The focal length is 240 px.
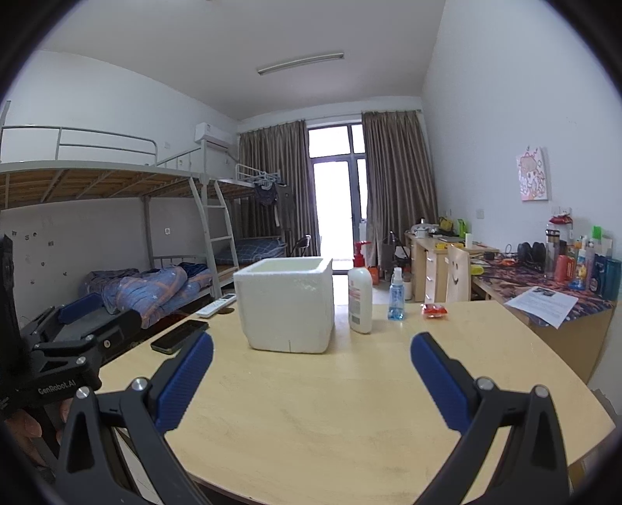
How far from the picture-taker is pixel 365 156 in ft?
11.377

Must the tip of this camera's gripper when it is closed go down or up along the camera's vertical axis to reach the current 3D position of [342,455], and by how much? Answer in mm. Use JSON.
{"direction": "down", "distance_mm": 178}

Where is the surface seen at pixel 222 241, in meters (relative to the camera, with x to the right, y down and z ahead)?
(-1.432, -0.367, 3.625)

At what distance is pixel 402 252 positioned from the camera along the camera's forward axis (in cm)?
300.1

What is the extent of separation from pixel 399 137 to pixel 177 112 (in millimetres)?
3383

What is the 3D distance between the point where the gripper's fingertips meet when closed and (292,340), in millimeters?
327

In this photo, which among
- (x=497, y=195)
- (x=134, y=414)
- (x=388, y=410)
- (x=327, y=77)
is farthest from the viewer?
(x=327, y=77)

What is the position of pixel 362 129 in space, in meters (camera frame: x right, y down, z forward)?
(0.831, -2.213, 3.393)

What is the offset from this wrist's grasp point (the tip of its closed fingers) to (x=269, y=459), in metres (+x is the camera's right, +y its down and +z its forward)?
(-0.049, 0.184, 0.071)

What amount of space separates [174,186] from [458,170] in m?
3.034

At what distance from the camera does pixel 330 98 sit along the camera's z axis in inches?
131.00

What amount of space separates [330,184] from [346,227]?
78.0 centimetres

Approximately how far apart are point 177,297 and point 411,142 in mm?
3749

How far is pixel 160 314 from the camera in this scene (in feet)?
4.595

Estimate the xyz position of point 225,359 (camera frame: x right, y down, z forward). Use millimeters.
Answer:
(-169, 187, 423)

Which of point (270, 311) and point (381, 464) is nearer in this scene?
point (381, 464)

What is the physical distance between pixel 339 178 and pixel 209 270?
2725mm

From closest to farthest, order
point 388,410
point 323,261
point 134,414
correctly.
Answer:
point 134,414 → point 388,410 → point 323,261

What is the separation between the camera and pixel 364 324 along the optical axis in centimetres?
49.3

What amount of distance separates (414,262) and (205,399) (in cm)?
267.7

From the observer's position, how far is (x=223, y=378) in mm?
360

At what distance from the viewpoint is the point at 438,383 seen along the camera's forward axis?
80 millimetres

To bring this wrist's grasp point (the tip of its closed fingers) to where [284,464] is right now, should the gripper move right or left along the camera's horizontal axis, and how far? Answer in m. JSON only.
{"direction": "left", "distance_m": 0.031}

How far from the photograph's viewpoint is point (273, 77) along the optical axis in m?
2.588

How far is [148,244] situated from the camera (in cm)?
228.0

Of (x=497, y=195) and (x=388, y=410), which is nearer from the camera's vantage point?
(x=388, y=410)

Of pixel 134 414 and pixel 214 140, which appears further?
pixel 214 140
